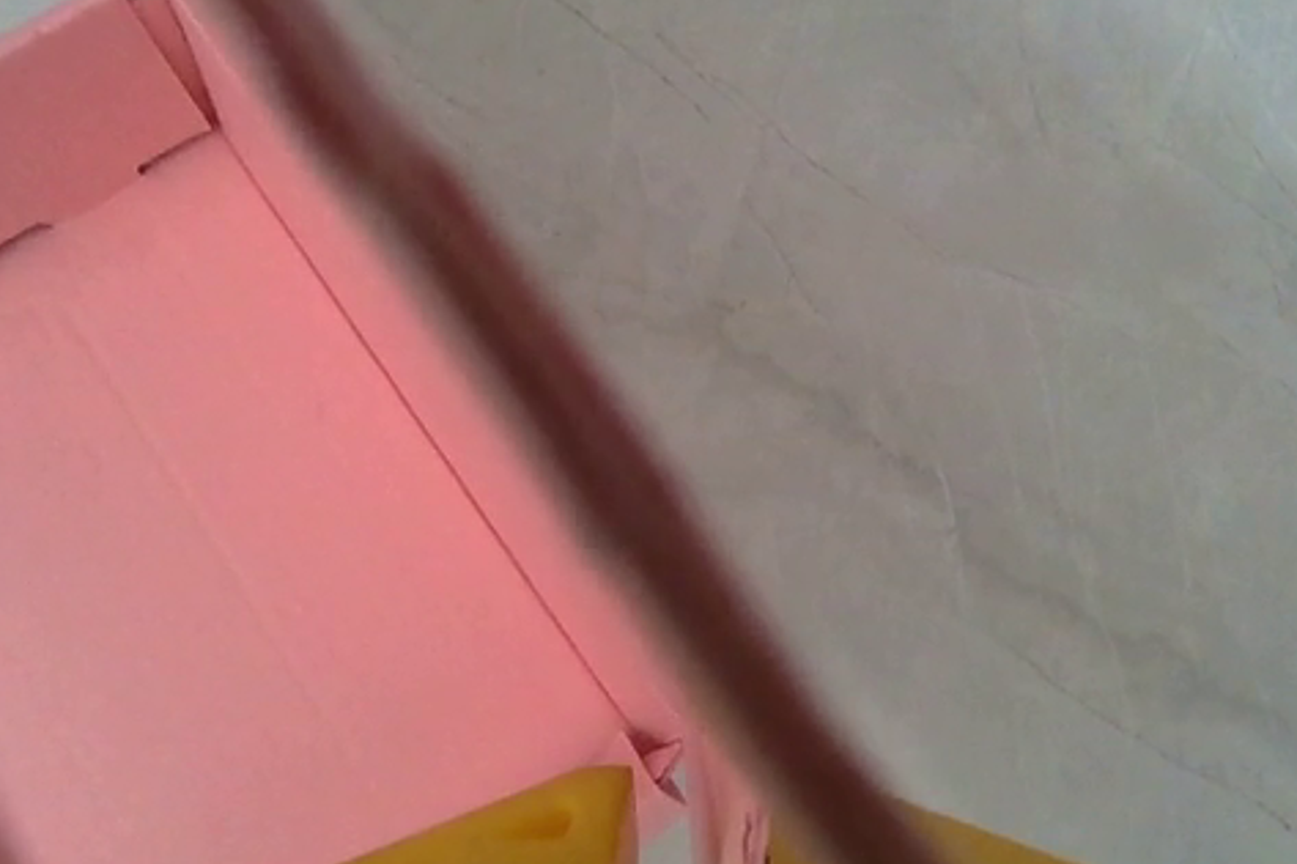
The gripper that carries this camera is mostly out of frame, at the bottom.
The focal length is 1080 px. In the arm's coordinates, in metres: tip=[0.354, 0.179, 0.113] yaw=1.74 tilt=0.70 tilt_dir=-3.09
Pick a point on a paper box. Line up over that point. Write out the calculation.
Paper box: pixel (165, 582)
Where the gripper would land: (632, 756)
Offset right in the picture: about -0.082 m
Offset up in the picture: about 0.029 m
Picture right, in the arm's axes = (cos(yaw), sin(yaw)) = (cos(1.74), sin(1.74)) = (-0.168, 0.986)
Picture up, in the arm's axes = (-sin(yaw), cos(yaw)) = (-0.986, -0.168)
Move = offset right * picture right + offset up * picture up = -0.082 * (-0.168, 0.986) + 0.029 * (-0.986, -0.168) = (-0.015, -0.086) m
Target = tip + move = (0.354, 0.179) + (-0.015, -0.086) = (0.339, 0.093) m
Distance to move = sqrt((-0.015)^2 + (-0.086)^2) = 0.087 m
Lined up already (within 0.02 m)? 0.087 >= 0.02, so no
